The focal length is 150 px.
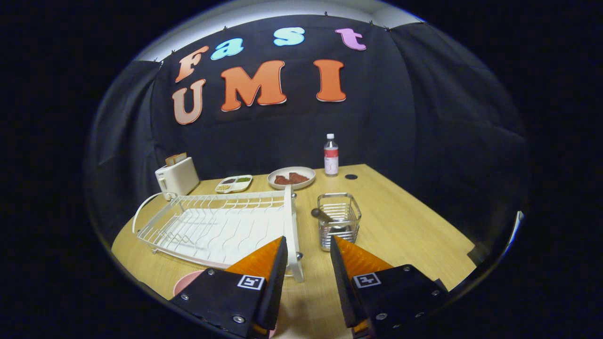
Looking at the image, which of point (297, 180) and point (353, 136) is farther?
point (353, 136)

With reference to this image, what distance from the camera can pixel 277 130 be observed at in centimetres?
70.5

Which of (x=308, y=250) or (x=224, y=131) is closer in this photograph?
(x=308, y=250)

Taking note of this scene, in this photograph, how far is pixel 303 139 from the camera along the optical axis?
2.385 feet

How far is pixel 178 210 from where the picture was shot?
378mm

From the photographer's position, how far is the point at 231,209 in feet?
1.307

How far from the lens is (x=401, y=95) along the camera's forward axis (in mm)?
628

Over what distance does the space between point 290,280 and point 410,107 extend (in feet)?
3.326

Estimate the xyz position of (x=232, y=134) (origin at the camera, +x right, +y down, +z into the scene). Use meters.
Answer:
(-0.372, -0.238, 0.700)

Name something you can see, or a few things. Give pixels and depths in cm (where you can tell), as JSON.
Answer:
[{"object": "pink plate", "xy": [185, 281]}, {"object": "dark spoon", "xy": [321, 214], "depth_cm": 23.1}, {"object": "small wire basket", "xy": [339, 219]}, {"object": "water bottle", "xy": [331, 155]}, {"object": "divided condiment dish", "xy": [234, 183], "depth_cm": 60.1}, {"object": "white wire dish rack", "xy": [221, 225]}]

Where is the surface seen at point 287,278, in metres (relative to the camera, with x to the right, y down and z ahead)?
(-0.031, 0.194, 0.200)

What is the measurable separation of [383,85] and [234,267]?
37.17 inches

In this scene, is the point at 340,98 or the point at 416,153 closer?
the point at 340,98

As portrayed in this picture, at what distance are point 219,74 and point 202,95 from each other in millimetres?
164

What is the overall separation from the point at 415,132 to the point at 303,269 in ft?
3.129

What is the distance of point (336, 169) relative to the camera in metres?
0.613

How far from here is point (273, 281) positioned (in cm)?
6.9

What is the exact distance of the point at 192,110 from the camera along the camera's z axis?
2.051 ft
